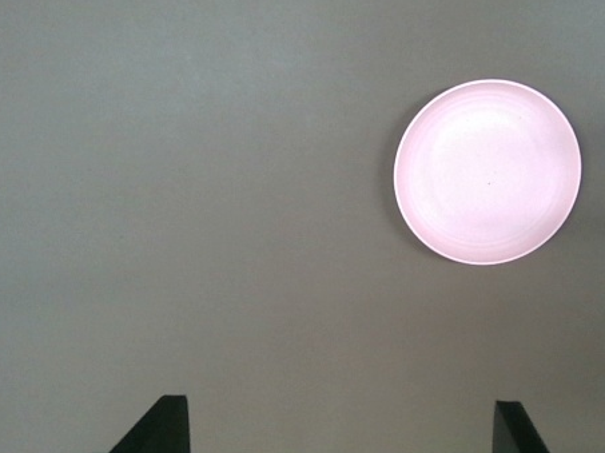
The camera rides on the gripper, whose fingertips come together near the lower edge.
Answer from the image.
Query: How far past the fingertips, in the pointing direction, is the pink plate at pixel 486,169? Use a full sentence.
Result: The gripper's remaining advance to be level with the pink plate at pixel 486,169 is 16.3 in.
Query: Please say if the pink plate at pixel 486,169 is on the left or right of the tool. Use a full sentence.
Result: From the hand's current position, the pink plate at pixel 486,169 is to the right.
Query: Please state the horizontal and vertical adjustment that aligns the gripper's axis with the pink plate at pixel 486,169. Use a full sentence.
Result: To center the pink plate at pixel 486,169 on the tool axis, the gripper moves 5.2 in right and 3.9 in up.
